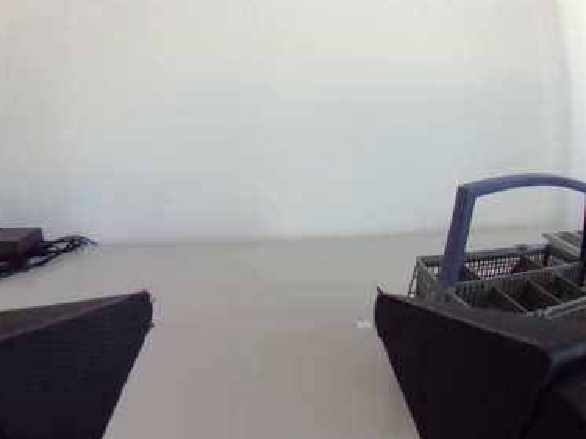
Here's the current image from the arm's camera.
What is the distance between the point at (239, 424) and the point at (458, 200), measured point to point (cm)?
27.5 cm.
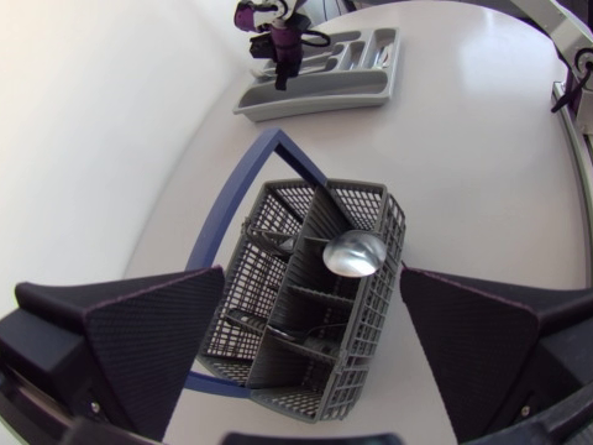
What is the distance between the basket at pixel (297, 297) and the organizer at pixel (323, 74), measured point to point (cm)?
45.1 cm.
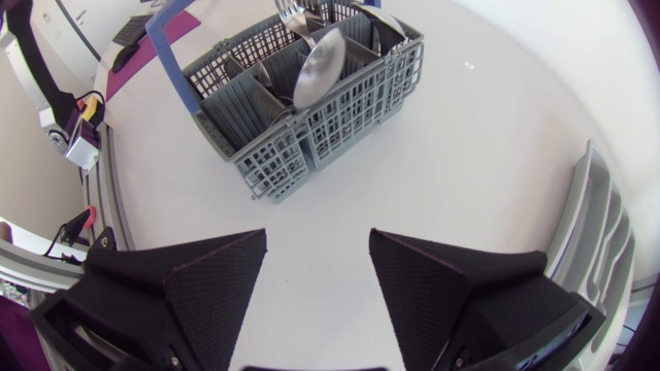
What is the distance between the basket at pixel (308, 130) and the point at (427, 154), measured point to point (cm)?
16.2 cm.
